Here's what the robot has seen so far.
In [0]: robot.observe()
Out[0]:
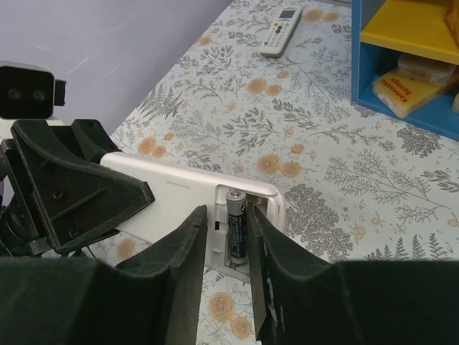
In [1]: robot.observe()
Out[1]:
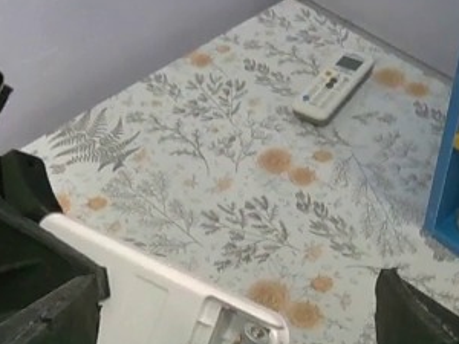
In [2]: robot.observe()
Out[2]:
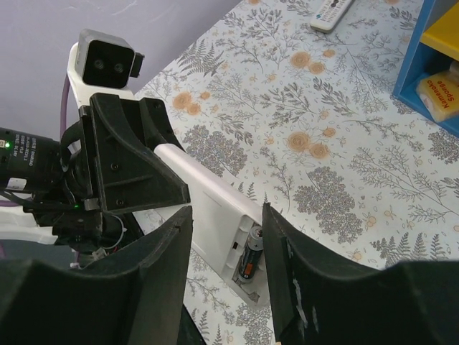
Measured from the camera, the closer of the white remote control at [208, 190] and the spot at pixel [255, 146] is the white remote control at [208, 190].
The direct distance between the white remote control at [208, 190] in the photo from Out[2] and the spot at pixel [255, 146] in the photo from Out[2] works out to 366 millimetres.
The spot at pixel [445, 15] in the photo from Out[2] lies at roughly 349 millimetres from the camera.
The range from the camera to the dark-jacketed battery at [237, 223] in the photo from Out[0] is 143 millimetres.
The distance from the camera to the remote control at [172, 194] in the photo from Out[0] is 163 millimetres.
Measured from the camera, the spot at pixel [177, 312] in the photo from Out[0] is 66 millimetres away.
